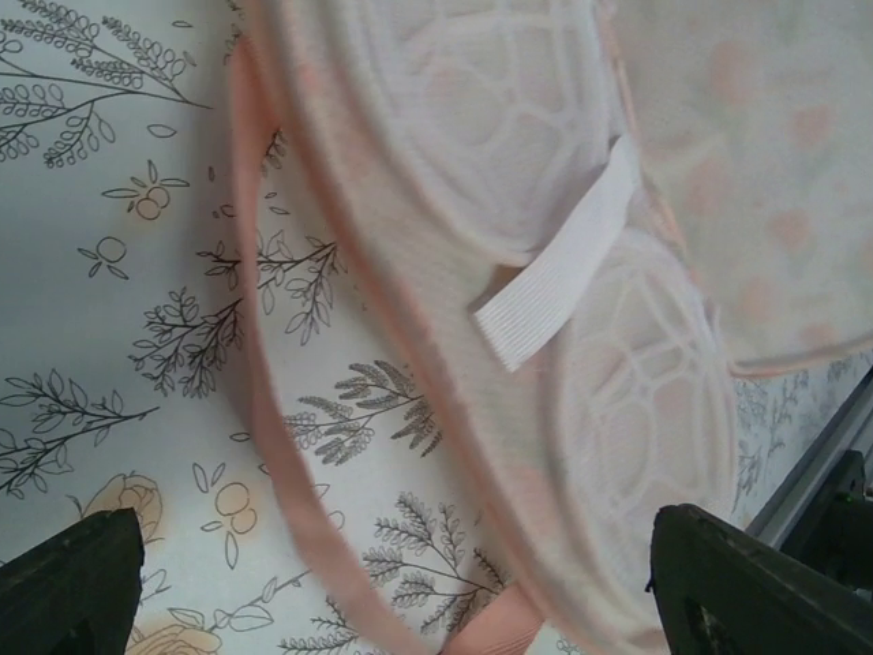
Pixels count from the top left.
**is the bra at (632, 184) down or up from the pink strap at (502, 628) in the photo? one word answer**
up

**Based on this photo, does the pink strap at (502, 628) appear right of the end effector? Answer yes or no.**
Yes.

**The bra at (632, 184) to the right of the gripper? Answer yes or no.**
Yes.

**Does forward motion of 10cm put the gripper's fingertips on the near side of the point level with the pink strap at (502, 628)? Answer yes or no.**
No.

